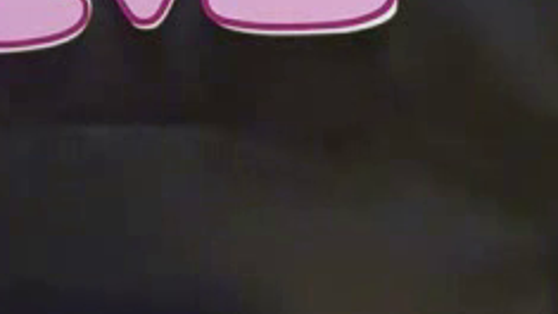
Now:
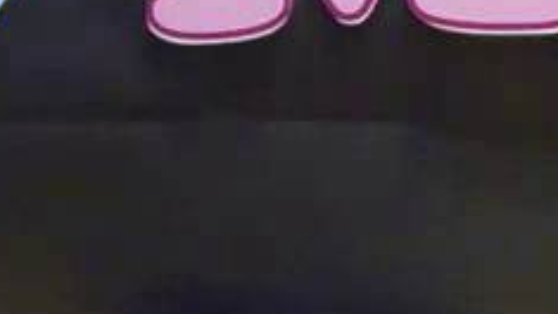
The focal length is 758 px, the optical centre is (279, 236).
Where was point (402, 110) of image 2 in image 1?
[205, 113]
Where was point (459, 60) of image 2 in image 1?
[263, 61]
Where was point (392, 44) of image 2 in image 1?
[192, 47]
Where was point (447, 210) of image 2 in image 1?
[249, 212]
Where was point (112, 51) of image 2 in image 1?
out of view
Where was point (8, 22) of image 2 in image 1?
out of view
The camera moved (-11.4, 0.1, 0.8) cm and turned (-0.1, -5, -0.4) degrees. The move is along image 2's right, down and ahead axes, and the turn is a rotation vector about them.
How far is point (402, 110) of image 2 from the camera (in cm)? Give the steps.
Same point in image 1: (205, 113)
Lens distortion: too large to triangulate
Estimated depth ≈ 62.8 cm
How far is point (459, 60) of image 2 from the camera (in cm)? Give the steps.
Same point in image 1: (263, 61)
Lens distortion: too large to triangulate
Estimated depth ≈ 60.7 cm
